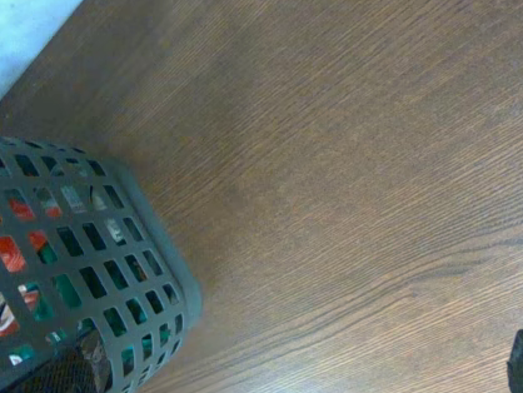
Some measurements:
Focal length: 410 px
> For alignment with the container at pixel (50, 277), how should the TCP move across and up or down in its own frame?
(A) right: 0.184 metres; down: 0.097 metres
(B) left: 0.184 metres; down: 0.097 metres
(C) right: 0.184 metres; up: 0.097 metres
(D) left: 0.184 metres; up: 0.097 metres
B
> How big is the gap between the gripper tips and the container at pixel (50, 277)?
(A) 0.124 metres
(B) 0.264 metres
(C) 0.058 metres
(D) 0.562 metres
B
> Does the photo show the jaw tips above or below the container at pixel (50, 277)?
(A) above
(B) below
B
